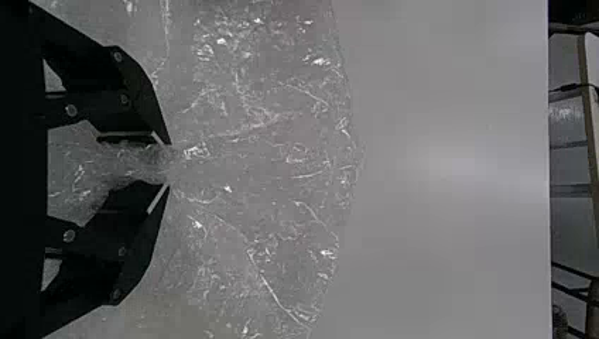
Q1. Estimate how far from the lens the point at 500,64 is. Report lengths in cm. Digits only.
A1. 33.7

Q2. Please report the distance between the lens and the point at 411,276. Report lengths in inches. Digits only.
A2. 9.7

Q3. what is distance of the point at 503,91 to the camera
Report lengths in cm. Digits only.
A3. 33.6

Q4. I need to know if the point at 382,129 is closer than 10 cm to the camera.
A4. nope

